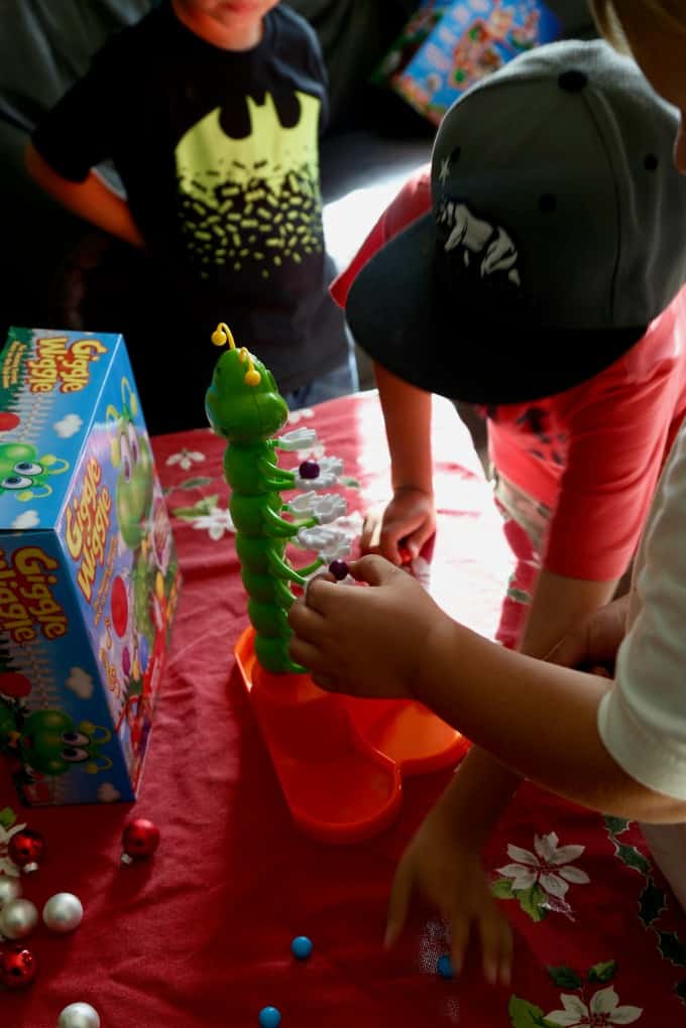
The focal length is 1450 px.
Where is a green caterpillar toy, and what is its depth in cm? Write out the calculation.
Position in the image: (260, 495)
Edges: (223, 325), (288, 670)
Apparent span = √((288 - 223)² + (670 - 325)²) = 351 px
Real span ≈ 23.6 cm
Distance from the camera = focal length · real span / apparent span = 1450 · 23.6 / 351 = 97.5 cm
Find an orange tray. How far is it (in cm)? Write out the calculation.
Position in the image: (341, 749)
Edges: (241, 676), (402, 783)
Apparent span = √((402 - 241)² + (783 - 676)²) = 193 px
Real span ≈ 13.8 cm
Distance from the camera = focal length · real span / apparent span = 1450 · 13.8 / 193 = 103.7 cm
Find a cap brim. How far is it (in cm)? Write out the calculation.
Position in the image: (465, 331)
Edges: (350, 290), (594, 374)
Apparent span = √((594 - 350)² + (374 - 290)²) = 258 px
Real span ≈ 17.1 cm
Distance from the camera = focal length · real span / apparent span = 1450 · 17.1 / 258 = 96.1 cm
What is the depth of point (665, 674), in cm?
75.6
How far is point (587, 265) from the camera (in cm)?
89.5
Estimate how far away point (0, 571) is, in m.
0.910
